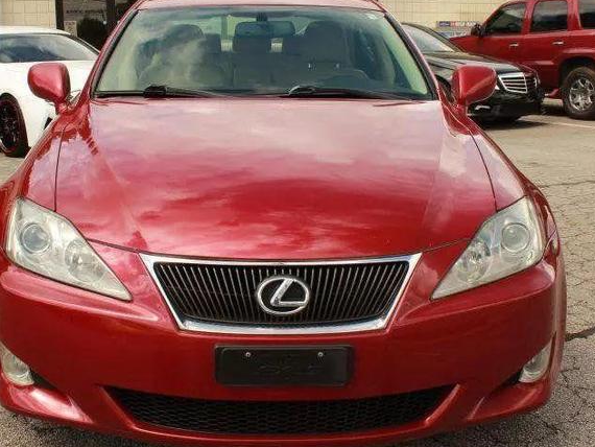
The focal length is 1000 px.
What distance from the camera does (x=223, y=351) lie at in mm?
2528

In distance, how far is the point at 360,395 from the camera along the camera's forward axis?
102 inches

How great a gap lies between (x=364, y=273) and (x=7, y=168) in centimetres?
694

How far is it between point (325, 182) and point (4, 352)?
105 centimetres

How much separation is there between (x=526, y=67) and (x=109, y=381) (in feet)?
38.5

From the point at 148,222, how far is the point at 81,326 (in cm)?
34

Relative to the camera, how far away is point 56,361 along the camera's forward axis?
266 cm

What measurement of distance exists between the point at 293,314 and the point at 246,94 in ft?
5.19

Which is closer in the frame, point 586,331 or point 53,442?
point 53,442

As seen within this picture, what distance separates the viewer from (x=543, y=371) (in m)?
2.92

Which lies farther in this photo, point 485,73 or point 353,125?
point 485,73

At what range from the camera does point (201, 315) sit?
2.57 meters

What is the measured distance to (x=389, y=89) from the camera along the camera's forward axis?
4075mm

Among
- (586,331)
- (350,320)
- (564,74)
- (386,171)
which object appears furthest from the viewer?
(564,74)

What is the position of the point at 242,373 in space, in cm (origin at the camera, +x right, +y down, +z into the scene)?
(-14, 38, 254)

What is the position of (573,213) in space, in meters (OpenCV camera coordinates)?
(1.88, -0.07, 6.92)

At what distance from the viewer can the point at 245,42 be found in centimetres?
428

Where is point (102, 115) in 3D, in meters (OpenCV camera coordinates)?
(-0.71, -0.39, 3.61)

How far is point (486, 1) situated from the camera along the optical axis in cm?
2201

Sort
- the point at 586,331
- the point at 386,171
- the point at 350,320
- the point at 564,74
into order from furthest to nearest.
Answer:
the point at 564,74, the point at 586,331, the point at 386,171, the point at 350,320

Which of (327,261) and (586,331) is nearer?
(327,261)

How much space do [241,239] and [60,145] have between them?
0.99m

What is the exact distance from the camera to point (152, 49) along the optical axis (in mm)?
4250
